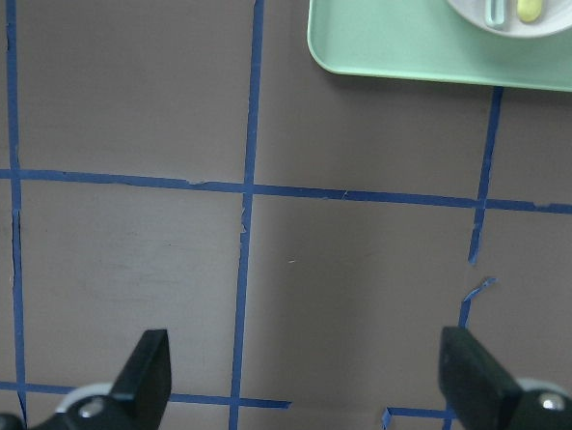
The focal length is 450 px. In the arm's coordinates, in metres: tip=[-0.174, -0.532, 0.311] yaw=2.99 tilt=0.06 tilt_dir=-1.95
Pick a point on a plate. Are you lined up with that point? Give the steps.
Plate: pixel (556, 18)
Going straight down, the gripper lands at: (285, 224)
Offset right in the image ≈ 0.254 m
Offset up in the image ≈ 0.193 m
Image right, in the arm's axes = (cos(yaw), sin(yaw)) = (cos(2.99), sin(2.99)) = (-0.989, 0.151)
Image up, in the arm's axes = (-sin(yaw), cos(yaw)) = (-0.151, -0.989)
Move = offset right × image right + offset up × image up = 0.254 × (-0.989, 0.151) + 0.193 × (-0.151, -0.989) = (-0.280, -0.153) m
Goal = tip + move = (-0.174, -0.532) + (-0.280, -0.153) = (-0.454, -0.685) m
Distance to move = √((-0.280)² + (-0.153)²) = 0.319 m
Lined up (within 0.02 m)? 0.319 ≥ 0.02, so no
